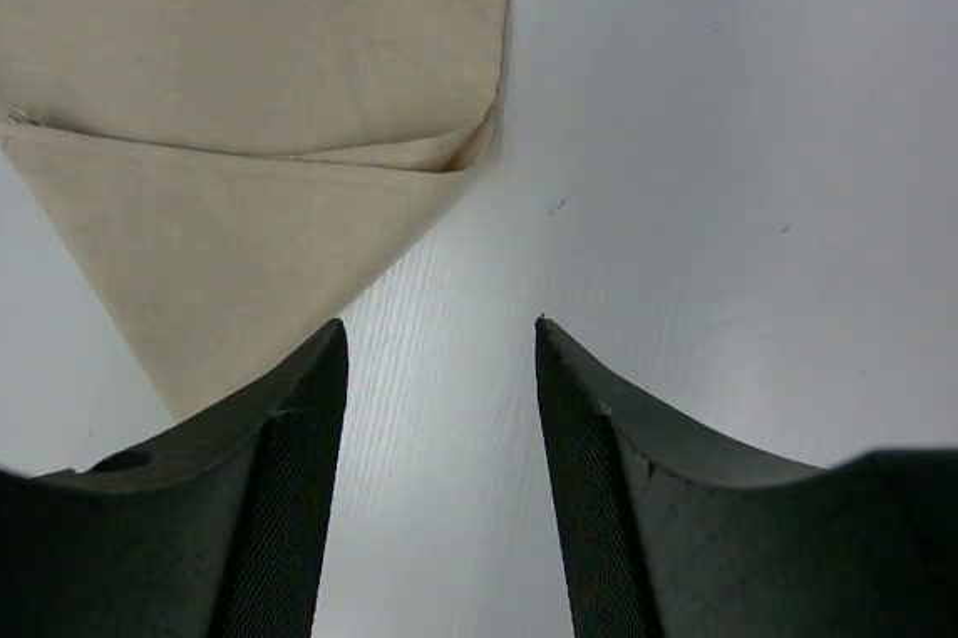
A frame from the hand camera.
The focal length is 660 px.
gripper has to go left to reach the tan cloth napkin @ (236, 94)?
yes
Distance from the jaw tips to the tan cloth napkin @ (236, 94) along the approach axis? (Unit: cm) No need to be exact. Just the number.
24
